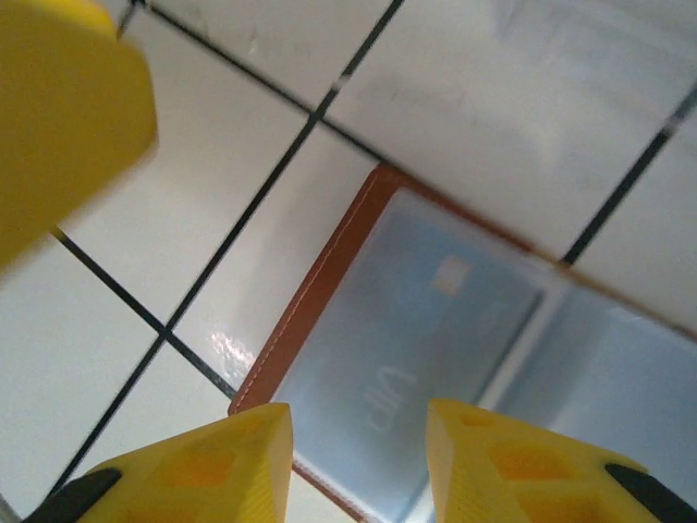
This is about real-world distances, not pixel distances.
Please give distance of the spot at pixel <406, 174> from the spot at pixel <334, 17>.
approx. 6.7 centimetres
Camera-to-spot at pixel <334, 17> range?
approx. 15.9 centimetres
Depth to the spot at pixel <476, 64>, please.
approx. 14.6 centimetres
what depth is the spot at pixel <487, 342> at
approx. 13.0 centimetres
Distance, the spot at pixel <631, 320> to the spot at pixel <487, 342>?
approx. 4.1 centimetres
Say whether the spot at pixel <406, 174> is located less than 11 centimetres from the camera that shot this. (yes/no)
no
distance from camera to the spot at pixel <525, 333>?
approx. 12.7 centimetres
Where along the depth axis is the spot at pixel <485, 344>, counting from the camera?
approx. 13.0 centimetres
